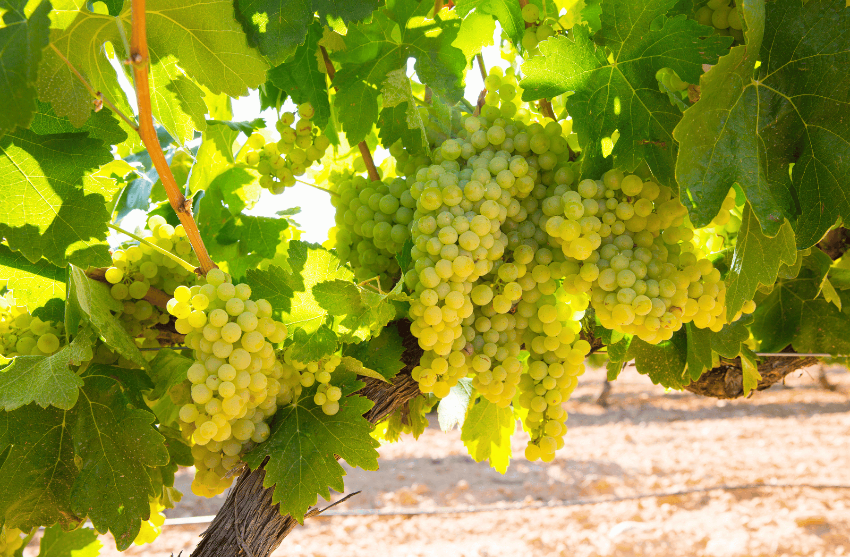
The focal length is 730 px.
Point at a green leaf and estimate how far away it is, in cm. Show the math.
Location: (313, 451)
Endpoints: (265, 486), (370, 401)
Size in pixels = sqrt((370 - 265)**2 + (486 - 401)**2) = 135 px
Physical size ~ 11.2 cm
Depth = focal length * physical size / size in pixels = 730 * 11.2 / 135 = 60.6 cm
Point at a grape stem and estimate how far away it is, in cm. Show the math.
Location: (363, 143)
Endpoints: (320, 46), (377, 181)
Size in pixels = sqrt((377 - 320)**2 + (181 - 46)**2) = 147 px
Physical size ~ 14.5 cm
Depth = focal length * physical size / size in pixels = 730 * 14.5 / 147 = 72.0 cm
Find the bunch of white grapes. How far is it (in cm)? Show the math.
Location: (226, 375)
Endpoints: (221, 492), (226, 274)
Size in pixels = sqrt((226 - 221)**2 + (492 - 274)**2) = 218 px
Physical size ~ 16.2 cm
Depth = focal length * physical size / size in pixels = 730 * 16.2 / 218 = 54.2 cm
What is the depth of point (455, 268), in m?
0.538
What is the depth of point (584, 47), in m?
0.546
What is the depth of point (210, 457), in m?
0.621
